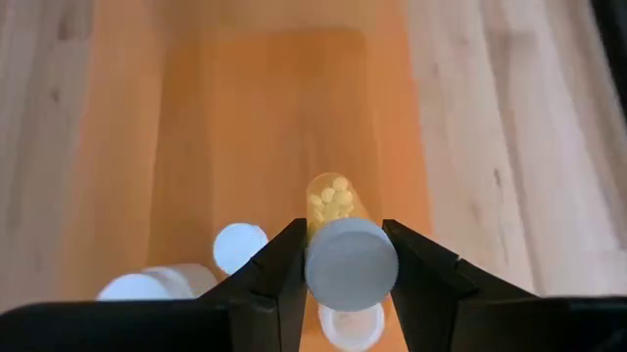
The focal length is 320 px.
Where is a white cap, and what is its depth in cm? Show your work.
Location: (351, 264)
Edge pixels: (351, 218), (351, 311)
Size in the image = 311 - 218 = 93 px
Real size ≈ 2.6 cm
Distance = focal length * real size / size in the image = 320 * 2.6 / 93 = 8.9 cm
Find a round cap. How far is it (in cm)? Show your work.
Location: (351, 328)
Edge pixels: (323, 328), (384, 326)
Size in the image = sqrt((384 - 323)^2 + (328 - 326)^2) = 61 px
Real size ≈ 3.0 cm
Distance = focal length * real size / size in the image = 320 * 3.0 / 61 = 15.7 cm
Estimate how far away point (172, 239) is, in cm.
22.1
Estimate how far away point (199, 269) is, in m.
0.21
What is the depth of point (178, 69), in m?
0.25
